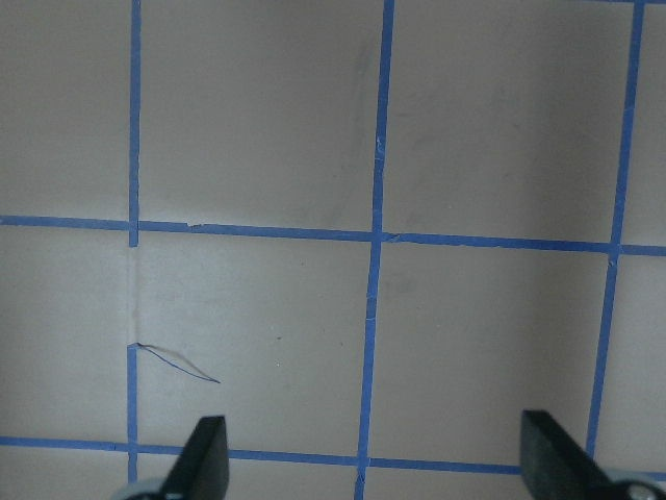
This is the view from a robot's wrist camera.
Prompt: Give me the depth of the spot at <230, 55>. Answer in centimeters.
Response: 46.6 cm

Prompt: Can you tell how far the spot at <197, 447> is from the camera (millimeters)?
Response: 125 mm

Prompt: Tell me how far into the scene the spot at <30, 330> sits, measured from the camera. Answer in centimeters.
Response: 50.3 cm

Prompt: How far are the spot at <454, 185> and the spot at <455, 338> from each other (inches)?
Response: 6.1 in

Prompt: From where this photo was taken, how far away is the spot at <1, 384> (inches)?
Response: 20.1 in

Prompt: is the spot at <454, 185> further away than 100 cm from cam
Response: No

